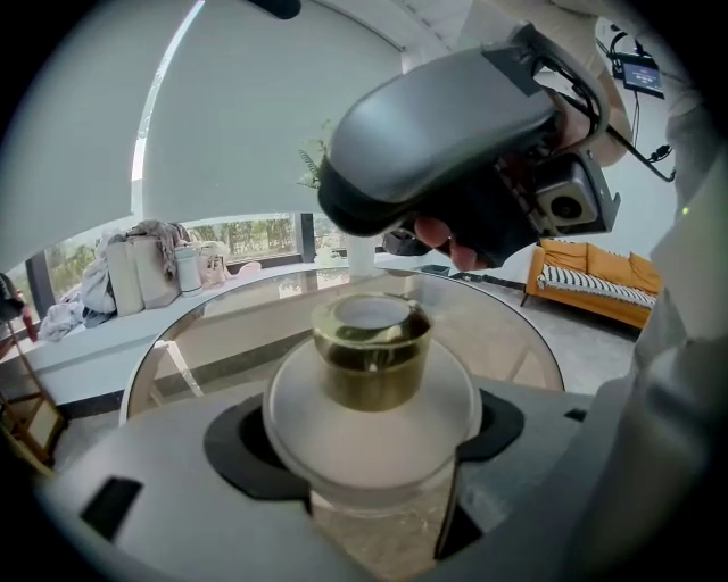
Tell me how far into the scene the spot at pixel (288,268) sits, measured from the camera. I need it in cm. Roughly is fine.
It's about 89 cm away.
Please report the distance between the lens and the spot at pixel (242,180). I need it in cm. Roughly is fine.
The camera is 63 cm from the spot at pixel (242,180).
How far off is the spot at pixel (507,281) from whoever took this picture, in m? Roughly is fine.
1.79 m, roughly.
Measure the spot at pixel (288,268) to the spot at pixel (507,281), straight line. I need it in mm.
~2373 mm
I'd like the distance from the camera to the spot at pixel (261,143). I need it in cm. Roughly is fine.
About 62 cm from the camera.
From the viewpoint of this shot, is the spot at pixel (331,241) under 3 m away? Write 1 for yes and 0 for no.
1
